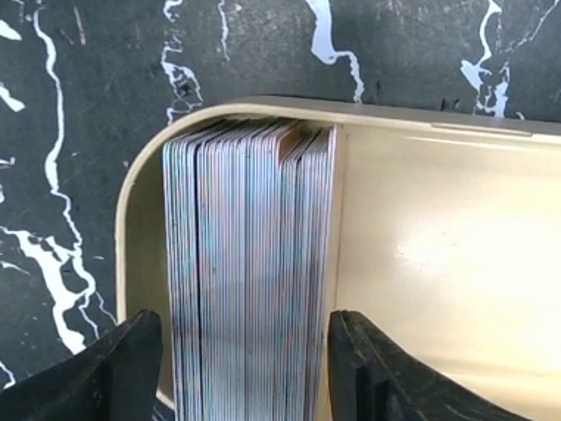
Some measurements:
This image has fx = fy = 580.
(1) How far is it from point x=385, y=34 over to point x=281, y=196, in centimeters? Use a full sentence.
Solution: The direct distance between point x=385, y=34 and point x=281, y=196 works out to 7.7 centimeters.
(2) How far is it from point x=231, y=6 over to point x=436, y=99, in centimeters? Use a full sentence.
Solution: The direct distance between point x=231, y=6 and point x=436, y=99 works out to 7.1 centimeters.
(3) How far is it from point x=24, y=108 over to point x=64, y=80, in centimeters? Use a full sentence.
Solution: The direct distance between point x=24, y=108 and point x=64, y=80 works out to 1.8 centimeters.
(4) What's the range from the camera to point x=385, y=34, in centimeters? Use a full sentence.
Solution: Point x=385, y=34 is at a depth of 18.4 centimeters.
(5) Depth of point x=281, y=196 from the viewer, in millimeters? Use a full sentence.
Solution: The camera is separated from point x=281, y=196 by 137 millimeters.
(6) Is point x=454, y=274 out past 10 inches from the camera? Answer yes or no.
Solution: no
